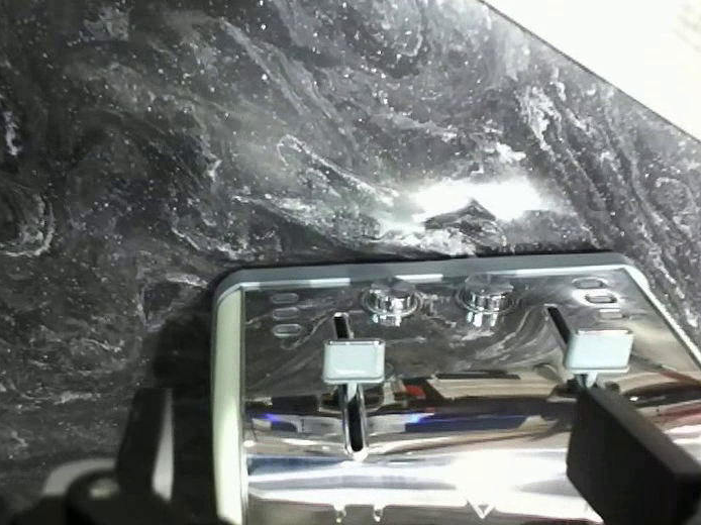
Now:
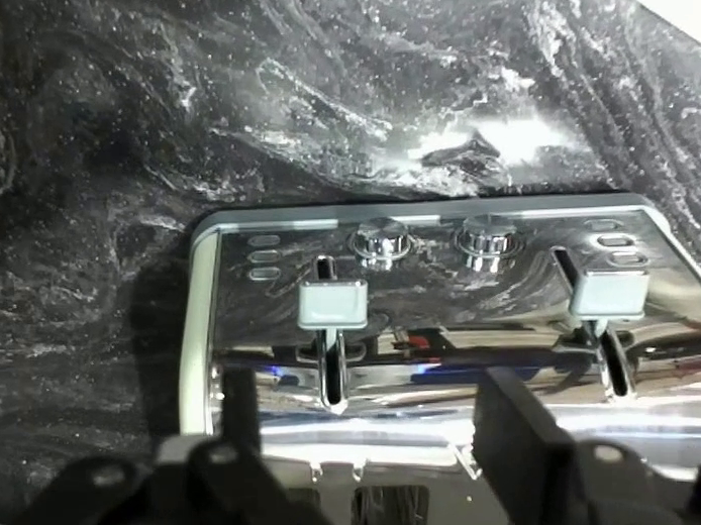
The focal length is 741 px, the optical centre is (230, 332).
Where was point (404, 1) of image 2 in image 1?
[410, 86]
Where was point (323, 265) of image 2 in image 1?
[340, 321]
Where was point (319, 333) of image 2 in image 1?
[340, 386]
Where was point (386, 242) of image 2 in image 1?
[396, 301]
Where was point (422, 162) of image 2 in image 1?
[425, 225]
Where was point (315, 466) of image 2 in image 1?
[339, 509]
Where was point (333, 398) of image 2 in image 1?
[356, 445]
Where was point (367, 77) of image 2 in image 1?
[376, 151]
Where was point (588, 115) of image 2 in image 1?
[573, 184]
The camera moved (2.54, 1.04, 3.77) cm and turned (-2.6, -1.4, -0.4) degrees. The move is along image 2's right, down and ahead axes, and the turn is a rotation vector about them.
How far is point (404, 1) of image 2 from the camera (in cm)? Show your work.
In image 1: (410, 86)
Lens distortion: small
Corrected for the turn = (410, 86) rotated by (2.6, 1.4, 0.4) degrees = (434, 48)
Shift in y = 48 - 1 = 47 px
Pixels from centre = 48 - 332 = -284 px
Depth = (focal length * move down - pixels from centre * move ahead) / shift = (741 * 1.04 - (-284) * 3.77) / 47 = (770.64 - (-1070.68)) / 47 = 1841.32 / 47 = 39.2 cm
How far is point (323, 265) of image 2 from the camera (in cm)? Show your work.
In image 1: (340, 321)
Lens distortion: small
Corrected for the turn = (340, 321) rotated by (2.6, 1.4, 0.4) degrees = (359, 288)
Shift in x = 359 - 323 = 36 px
Pixels from centre = 359 - 230 = 129 px
Depth = (focal length * move right - pixels from centre * move ahead) / shift = (741 * 2.54 - 129 * 3.77) / 36 = (1882.14 - 486.33) / 36 = 1395.81 / 36 = 38.8 cm
